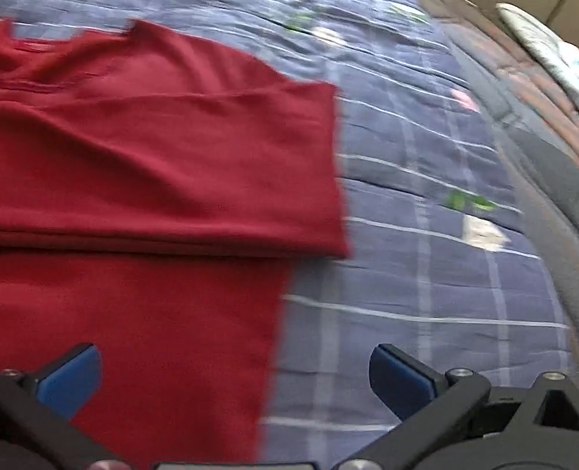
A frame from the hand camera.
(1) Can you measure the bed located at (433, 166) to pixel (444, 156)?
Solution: Roughly 26 millimetres.
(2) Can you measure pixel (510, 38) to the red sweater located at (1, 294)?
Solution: Roughly 1197 millimetres.
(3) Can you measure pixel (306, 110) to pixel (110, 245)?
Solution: Roughly 165 millimetres.
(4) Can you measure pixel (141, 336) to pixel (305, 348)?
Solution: Roughly 83 millimetres.
